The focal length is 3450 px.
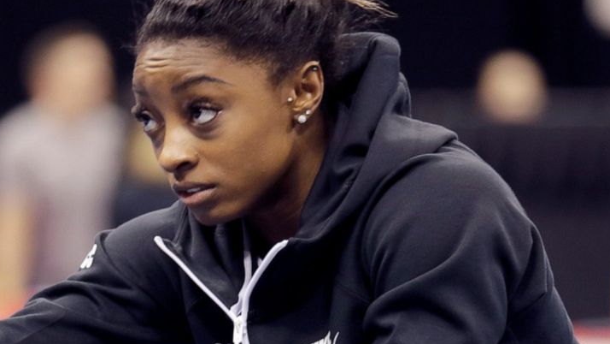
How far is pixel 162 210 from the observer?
4.37m

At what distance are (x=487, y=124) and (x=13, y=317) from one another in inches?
332

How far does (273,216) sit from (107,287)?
0.35 m

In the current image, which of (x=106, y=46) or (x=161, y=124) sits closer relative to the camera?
(x=161, y=124)

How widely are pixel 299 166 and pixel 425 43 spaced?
15040 mm

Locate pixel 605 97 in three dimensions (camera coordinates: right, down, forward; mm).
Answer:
(1515, -373, 17439)

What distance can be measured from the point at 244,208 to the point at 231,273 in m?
0.19

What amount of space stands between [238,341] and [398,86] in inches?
13.9

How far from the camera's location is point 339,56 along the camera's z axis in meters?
3.95

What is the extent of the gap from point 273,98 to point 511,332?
367 millimetres

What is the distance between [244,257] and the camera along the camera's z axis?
4.07 meters

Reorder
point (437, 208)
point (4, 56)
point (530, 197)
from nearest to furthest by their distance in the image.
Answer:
point (437, 208) → point (530, 197) → point (4, 56)

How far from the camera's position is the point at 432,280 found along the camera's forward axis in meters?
3.57

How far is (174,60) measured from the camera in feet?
12.4

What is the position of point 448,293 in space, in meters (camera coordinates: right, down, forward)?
(0.15, 0.13, 3.57)

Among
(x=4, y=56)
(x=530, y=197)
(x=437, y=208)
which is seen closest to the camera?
(x=437, y=208)

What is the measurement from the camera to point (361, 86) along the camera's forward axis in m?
3.94

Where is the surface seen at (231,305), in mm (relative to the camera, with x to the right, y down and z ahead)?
(-86, 155, 4013)

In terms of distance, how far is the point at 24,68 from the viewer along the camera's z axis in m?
18.2

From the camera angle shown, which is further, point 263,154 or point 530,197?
point 530,197

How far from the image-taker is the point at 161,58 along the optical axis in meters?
3.79

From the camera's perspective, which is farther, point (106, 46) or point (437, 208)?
point (106, 46)

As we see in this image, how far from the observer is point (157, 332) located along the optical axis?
433 centimetres
